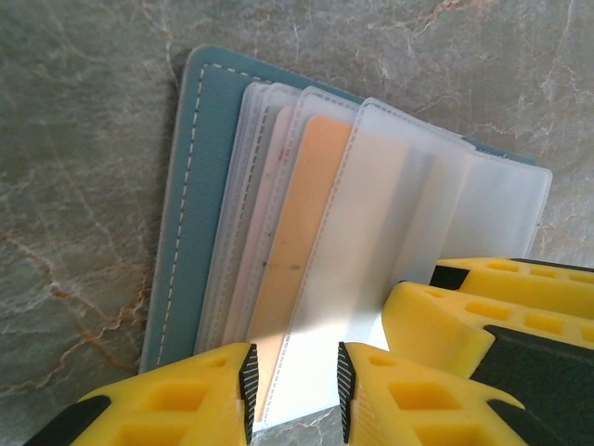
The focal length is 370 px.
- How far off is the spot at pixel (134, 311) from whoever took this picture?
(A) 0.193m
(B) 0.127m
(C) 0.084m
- C
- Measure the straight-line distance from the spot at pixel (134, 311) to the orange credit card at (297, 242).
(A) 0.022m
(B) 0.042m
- B
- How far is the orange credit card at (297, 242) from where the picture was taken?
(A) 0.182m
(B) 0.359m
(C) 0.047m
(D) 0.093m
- D
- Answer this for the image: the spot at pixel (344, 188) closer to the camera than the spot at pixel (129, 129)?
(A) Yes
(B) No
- B
